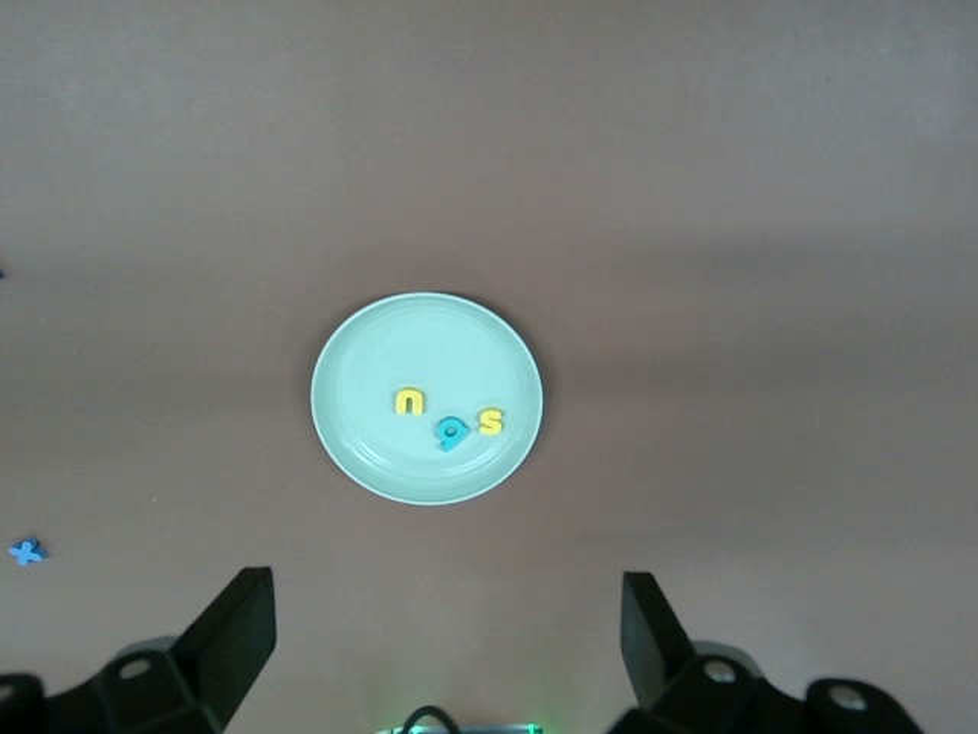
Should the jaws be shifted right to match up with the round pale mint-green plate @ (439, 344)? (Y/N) N
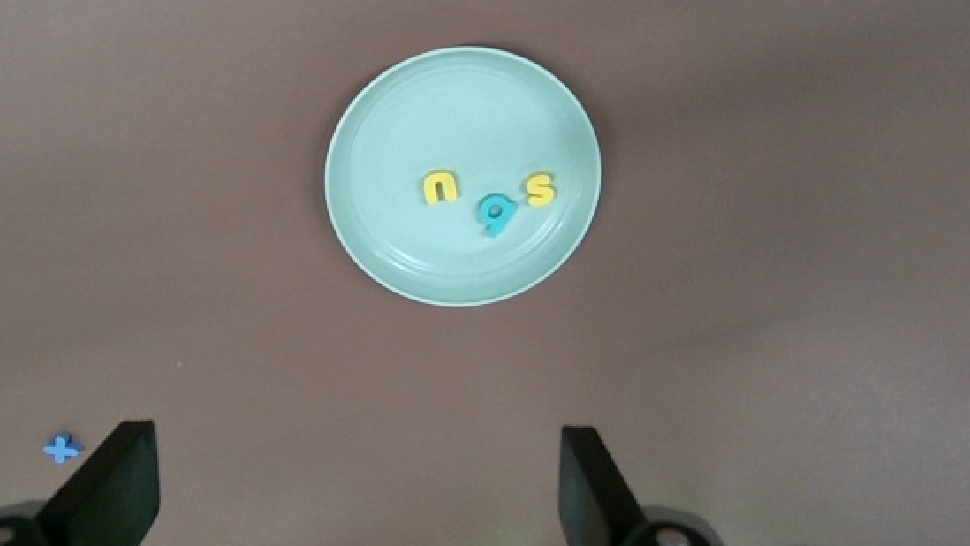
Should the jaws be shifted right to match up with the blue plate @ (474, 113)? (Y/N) Y
